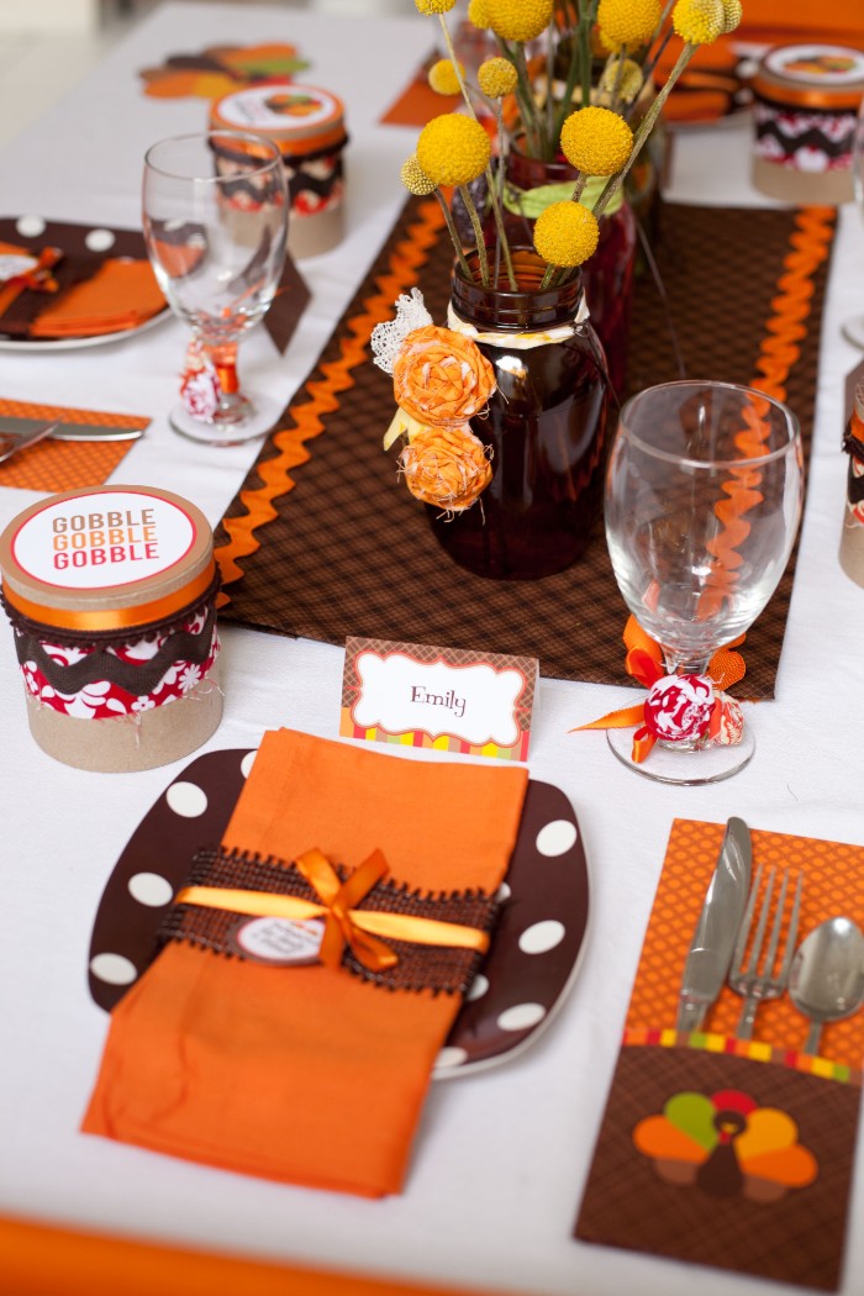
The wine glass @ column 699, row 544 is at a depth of 39 in.
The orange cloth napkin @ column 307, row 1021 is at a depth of 34 in.
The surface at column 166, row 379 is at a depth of 53 in.
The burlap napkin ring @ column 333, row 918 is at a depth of 35 in.
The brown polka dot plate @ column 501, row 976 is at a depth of 35 in.
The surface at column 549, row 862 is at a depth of 37 in.
